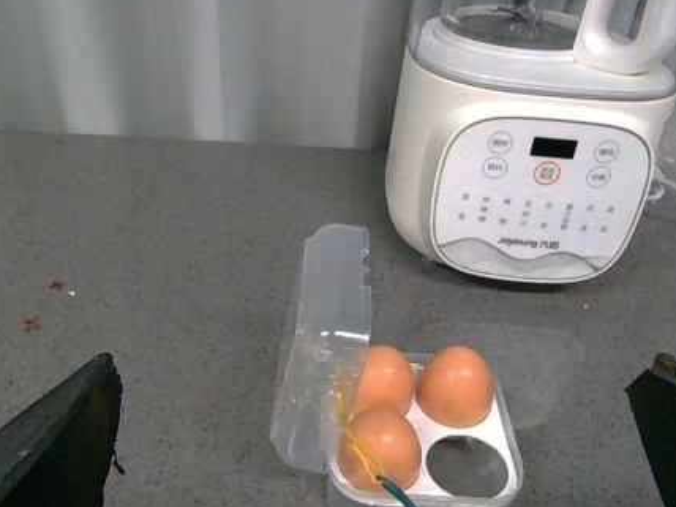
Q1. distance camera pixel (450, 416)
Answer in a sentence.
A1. In camera coordinates, pixel (450, 416) has a depth of 32.5 centimetres.

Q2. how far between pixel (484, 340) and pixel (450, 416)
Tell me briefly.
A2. Straight-line distance, pixel (484, 340) to pixel (450, 416): 13.8 centimetres.

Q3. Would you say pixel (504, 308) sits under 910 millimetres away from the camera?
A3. Yes

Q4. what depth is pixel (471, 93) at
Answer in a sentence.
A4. In camera coordinates, pixel (471, 93) has a depth of 41.7 centimetres.

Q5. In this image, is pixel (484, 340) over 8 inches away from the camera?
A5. Yes

